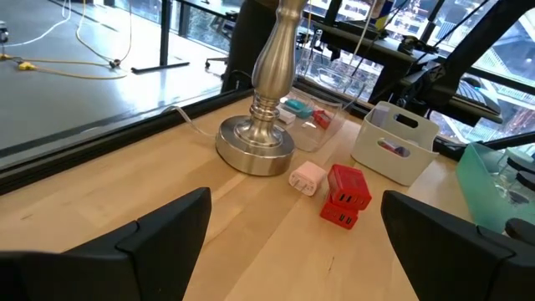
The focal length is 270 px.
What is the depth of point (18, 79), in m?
2.094
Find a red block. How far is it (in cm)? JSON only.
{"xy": [352, 196], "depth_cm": 34.2}
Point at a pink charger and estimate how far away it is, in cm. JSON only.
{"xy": [307, 176], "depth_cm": 39.4}
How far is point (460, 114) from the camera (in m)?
0.957
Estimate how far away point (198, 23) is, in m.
3.496
